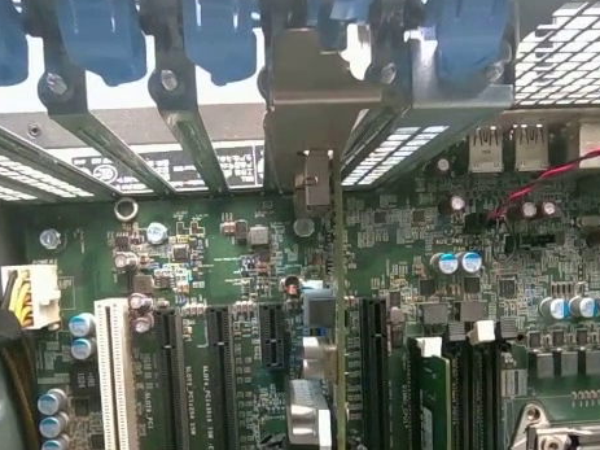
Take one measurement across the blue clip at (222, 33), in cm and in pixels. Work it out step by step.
Physical size: about 1.2 cm
Edge pixels: (185, 36), (253, 31)
Apparent size = sqrt((253 - 185)^2 + (36 - 31)^2) = 68 px
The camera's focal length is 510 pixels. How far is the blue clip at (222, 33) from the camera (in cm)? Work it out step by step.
Distance from the camera = focal length * physical size / apparent size = 510 * 1.2 / 68 = 9.0 cm
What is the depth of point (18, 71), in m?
0.088
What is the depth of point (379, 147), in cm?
12.8
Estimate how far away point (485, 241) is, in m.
0.208
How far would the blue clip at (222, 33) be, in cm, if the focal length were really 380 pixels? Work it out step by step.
Distance from the camera = focal length * physical size / apparent size = 380 * 1.2 / 68 = 6.7 cm
